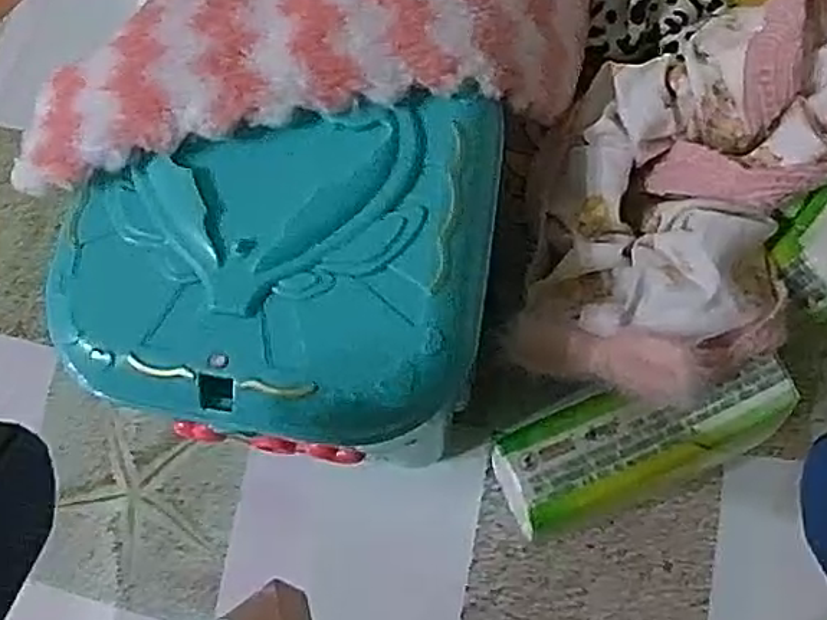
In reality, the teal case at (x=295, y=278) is 5.7cm wide.
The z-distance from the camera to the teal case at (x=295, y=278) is 15.2cm.
